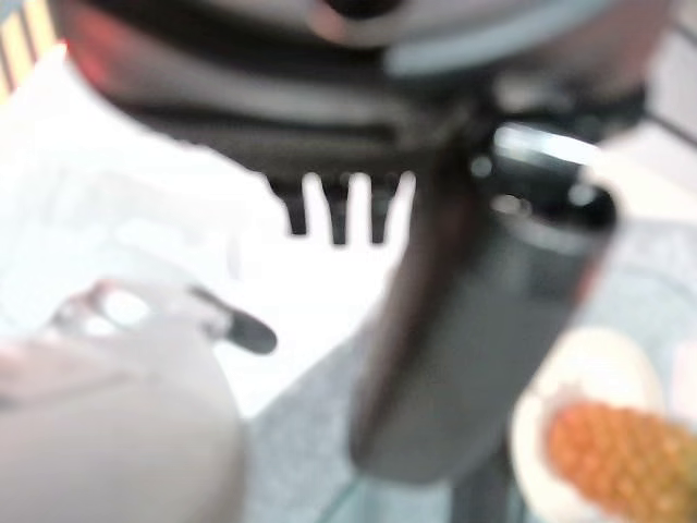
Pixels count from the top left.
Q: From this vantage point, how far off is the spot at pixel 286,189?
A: Around 13.3 centimetres
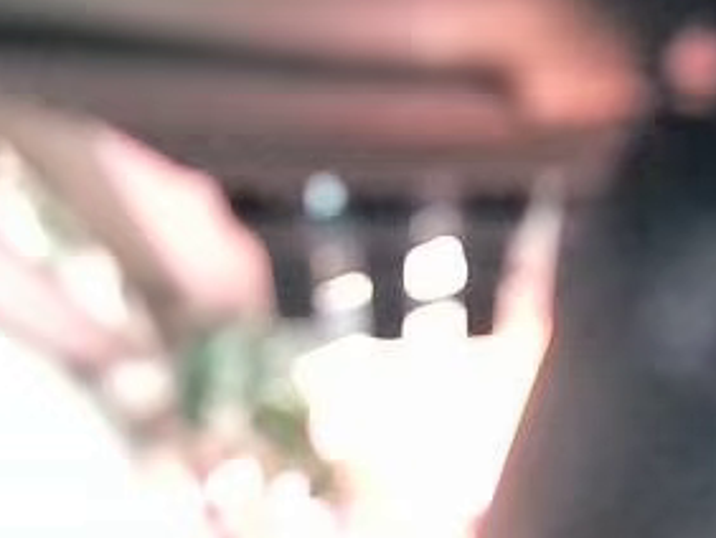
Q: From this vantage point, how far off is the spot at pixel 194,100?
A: Around 6.1 centimetres
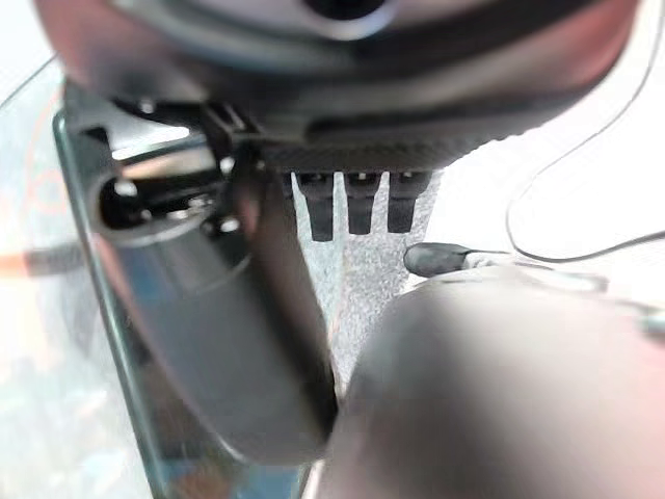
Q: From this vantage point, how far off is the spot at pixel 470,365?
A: Around 9.4 centimetres
